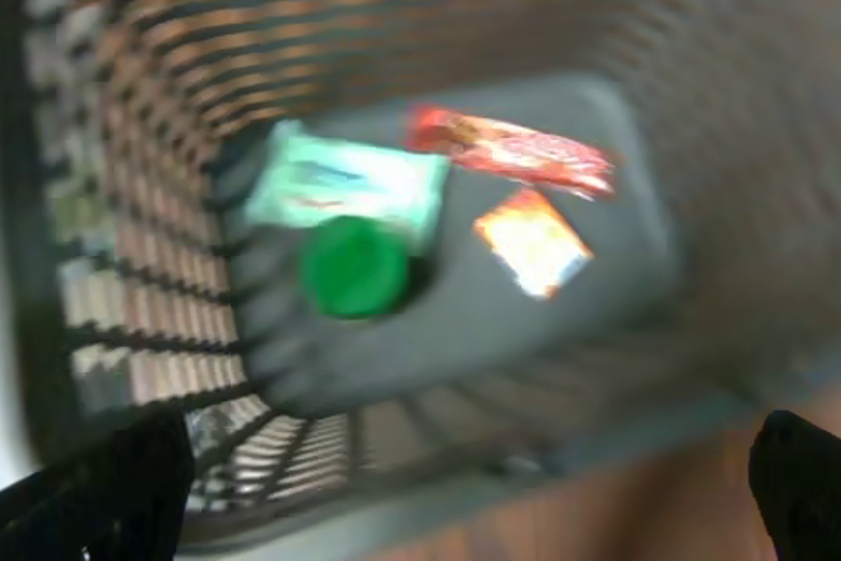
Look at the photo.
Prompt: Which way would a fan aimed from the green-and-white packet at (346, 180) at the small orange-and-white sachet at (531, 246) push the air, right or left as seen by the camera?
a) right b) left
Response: a

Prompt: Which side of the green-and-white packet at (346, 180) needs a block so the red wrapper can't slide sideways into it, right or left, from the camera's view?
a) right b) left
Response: a

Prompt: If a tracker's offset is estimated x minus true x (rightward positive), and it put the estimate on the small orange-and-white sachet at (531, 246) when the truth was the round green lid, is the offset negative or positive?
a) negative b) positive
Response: b

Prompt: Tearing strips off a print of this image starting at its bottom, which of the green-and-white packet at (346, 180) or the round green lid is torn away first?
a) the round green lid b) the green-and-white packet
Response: a

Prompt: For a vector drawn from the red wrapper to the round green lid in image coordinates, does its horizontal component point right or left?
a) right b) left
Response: b

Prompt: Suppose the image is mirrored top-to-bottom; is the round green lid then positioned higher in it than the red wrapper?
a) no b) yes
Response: b

